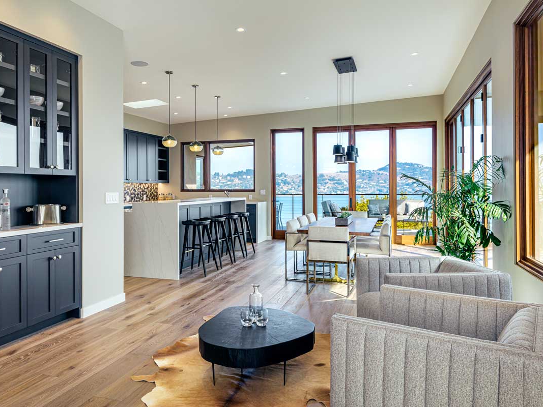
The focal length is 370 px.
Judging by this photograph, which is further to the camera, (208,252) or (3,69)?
(208,252)

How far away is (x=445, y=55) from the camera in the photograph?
5473 mm

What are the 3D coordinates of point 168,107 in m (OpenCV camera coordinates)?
(-2.26, -2.12, 8.06)

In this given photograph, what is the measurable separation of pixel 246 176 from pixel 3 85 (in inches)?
260

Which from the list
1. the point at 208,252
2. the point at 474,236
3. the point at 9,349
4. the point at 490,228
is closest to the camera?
the point at 9,349

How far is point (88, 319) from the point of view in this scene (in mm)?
3570

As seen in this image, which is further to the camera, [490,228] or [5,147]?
[490,228]

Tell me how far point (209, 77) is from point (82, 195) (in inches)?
131

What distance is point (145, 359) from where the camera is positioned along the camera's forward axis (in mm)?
2694

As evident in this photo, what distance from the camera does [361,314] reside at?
2.79m

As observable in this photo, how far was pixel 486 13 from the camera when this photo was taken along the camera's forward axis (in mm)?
4076

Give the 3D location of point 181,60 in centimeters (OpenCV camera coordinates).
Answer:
(-131, -207, 532)

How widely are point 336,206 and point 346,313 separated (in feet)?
15.3

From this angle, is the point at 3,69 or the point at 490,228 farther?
the point at 490,228

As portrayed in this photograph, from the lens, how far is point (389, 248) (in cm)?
474

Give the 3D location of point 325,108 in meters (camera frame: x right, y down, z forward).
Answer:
(1.27, -2.22, 8.70)

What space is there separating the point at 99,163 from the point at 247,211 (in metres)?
4.92

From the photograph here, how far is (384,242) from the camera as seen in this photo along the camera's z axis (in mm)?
4765

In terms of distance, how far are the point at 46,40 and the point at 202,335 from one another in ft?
9.74

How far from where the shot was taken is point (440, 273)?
2.46 metres

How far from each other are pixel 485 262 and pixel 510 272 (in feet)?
4.40

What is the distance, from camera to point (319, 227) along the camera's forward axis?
14.6ft

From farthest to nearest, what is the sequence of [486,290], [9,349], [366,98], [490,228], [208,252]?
[366,98] > [208,252] > [490,228] > [9,349] > [486,290]
